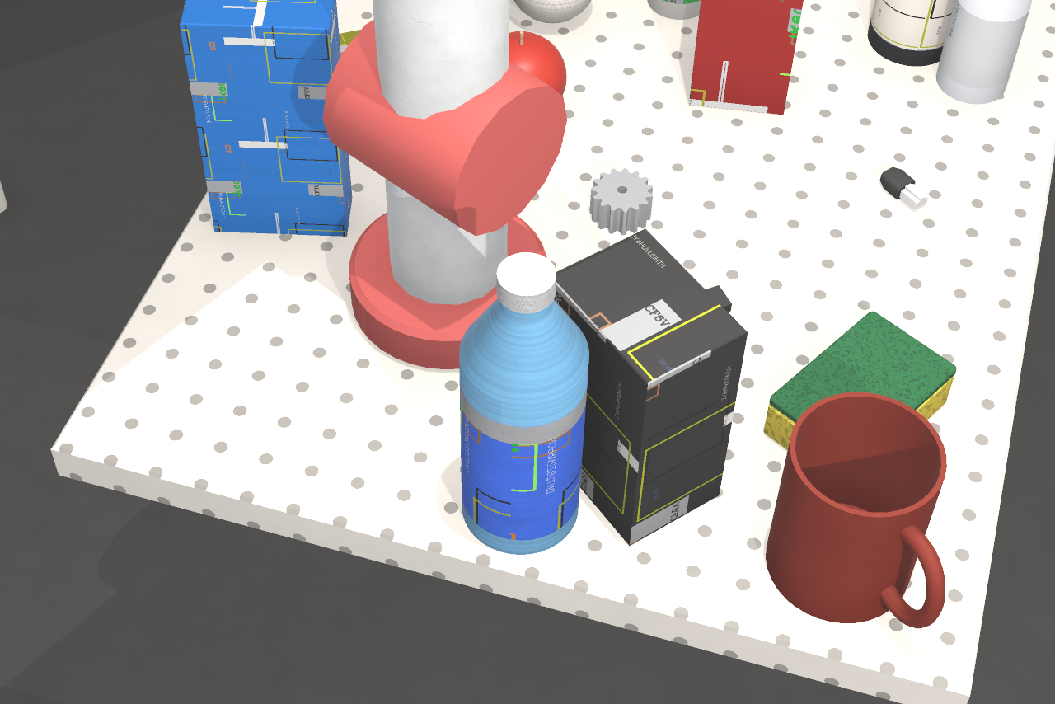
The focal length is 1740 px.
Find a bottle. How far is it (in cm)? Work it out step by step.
Position in the image: (522, 412)
Opposite edges: (460, 403), (585, 403)
Span in the image = 585 - 460 = 125 px
Actual span ≈ 6.7 cm
Distance from the camera = focal length × actual span / span in the image = 1740 × 6.7 / 125 = 93.3 cm
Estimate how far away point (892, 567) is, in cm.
94.1
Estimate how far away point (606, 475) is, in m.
0.992
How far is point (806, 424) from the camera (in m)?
0.948
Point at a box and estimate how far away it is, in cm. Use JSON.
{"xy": [267, 114], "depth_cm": 108.2}
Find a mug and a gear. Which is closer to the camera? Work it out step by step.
Mug: pixel (851, 545), depth ≈ 92.0 cm
Gear: pixel (621, 201), depth ≈ 116.0 cm
Comparison: 92.0 < 116.0
Closer to the camera: mug
